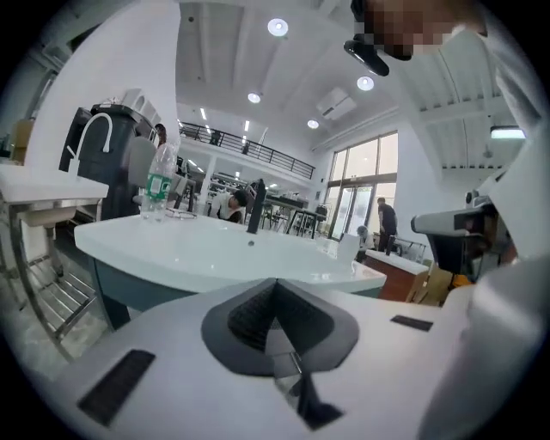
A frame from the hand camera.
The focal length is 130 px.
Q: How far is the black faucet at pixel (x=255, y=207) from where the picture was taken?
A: About 485 mm.
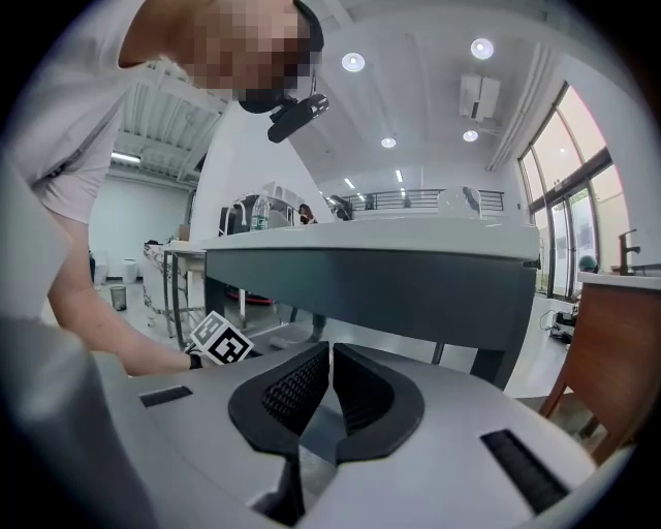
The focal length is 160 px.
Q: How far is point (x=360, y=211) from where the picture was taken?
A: About 6145 mm.
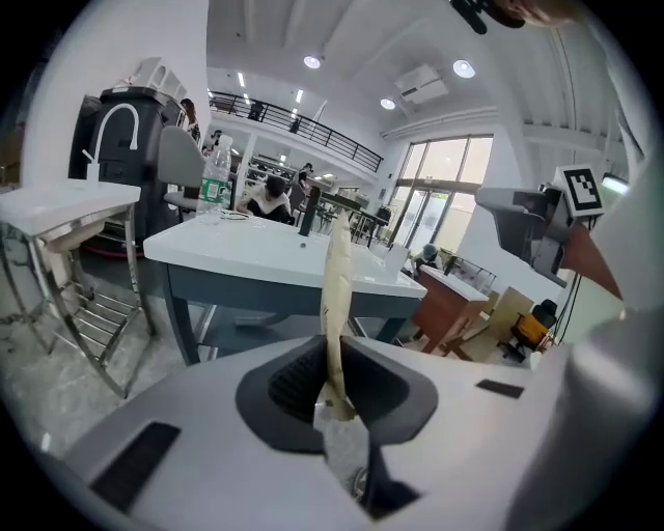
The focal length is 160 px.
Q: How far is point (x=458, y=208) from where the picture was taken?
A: About 3553 mm.
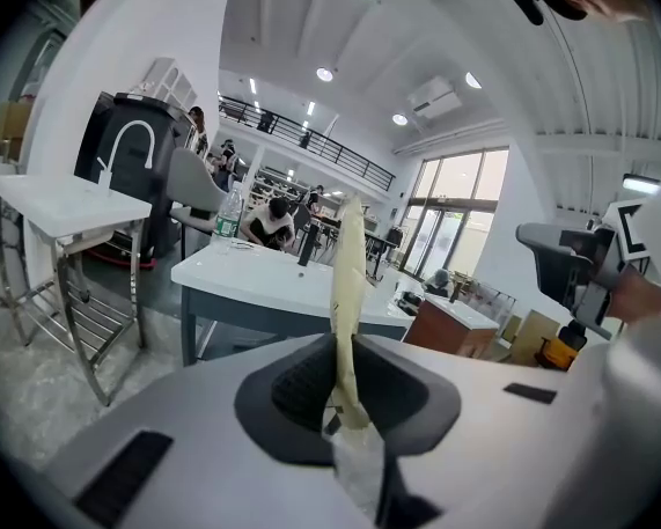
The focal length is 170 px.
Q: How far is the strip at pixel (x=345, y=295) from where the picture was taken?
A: About 106 mm.
